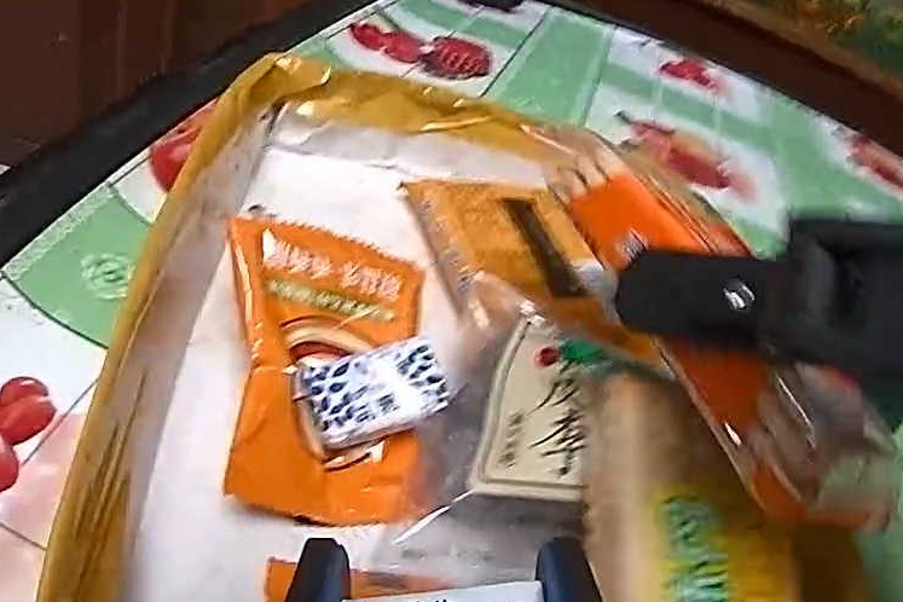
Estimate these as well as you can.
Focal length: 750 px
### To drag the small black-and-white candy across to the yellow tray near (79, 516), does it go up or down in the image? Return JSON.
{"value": "down"}

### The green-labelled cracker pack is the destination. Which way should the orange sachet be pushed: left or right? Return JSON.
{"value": "right"}

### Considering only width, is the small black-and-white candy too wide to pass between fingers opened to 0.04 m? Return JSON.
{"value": false}

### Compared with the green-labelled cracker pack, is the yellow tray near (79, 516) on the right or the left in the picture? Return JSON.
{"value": "left"}

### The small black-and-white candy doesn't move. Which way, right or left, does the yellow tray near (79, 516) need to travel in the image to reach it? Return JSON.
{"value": "right"}

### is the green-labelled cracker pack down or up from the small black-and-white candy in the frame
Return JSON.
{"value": "down"}

